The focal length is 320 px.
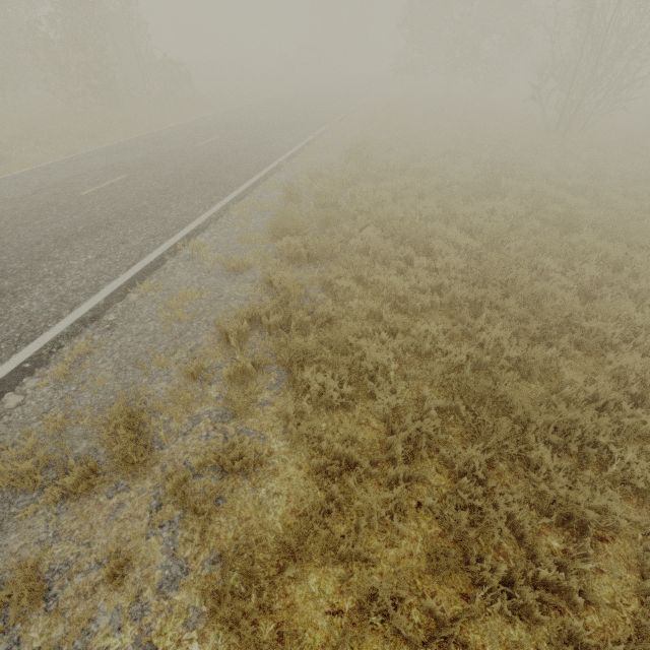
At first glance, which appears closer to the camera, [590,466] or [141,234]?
[590,466]

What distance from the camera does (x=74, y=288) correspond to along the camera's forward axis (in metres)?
5.70

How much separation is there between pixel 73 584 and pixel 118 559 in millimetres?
347

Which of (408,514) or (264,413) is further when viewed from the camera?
(264,413)

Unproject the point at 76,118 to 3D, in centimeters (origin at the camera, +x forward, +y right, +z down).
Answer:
(1662, -1270, -1057)

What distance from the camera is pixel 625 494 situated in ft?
12.2

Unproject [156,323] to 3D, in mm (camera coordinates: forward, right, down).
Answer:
(5375, -2780, -25)

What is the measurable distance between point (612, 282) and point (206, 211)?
9.57 m

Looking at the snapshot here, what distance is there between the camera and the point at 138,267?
250 inches

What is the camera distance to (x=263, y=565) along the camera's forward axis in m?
3.09

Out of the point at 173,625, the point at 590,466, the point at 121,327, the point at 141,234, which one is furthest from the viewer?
the point at 141,234

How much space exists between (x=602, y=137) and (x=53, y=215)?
2327 cm

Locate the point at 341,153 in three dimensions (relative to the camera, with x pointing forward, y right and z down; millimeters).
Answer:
(13930, 718, -7335)

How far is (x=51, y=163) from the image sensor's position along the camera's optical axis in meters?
11.1

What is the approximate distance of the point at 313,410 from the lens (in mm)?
4387

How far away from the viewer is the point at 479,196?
1039 cm

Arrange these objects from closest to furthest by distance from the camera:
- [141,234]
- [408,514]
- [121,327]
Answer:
[408,514] < [121,327] < [141,234]

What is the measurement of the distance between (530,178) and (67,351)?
13664 millimetres

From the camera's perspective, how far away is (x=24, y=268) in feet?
19.8

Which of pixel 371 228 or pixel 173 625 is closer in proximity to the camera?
pixel 173 625

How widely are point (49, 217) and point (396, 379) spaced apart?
342 inches
